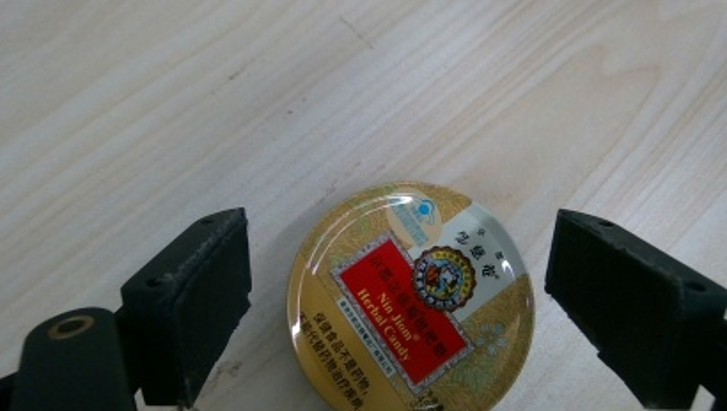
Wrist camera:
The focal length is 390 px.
Q1. What's the additional depth of the point at (27, 18) compared with the point at (70, 326)?
A1. Approximately 3.4 inches

Q2. depth from camera for the point at (621, 59)
A2. Approximately 5.9 inches

Q3. the depth at the point at (438, 348)?
A3. Approximately 4.1 inches

Q4. does the point at (500, 55) sit further than 2.8 inches away from the lens
A4. Yep

Q5. What depth would a depth sensor at the camera report for the point at (447, 116)?
A5. Approximately 5.7 inches

Q6. How far does the point at (500, 55) sit from the point at (70, 326)?
A6. Approximately 6.1 inches

Q7. Find the depth of the point at (256, 27).
A7. Approximately 5.9 inches

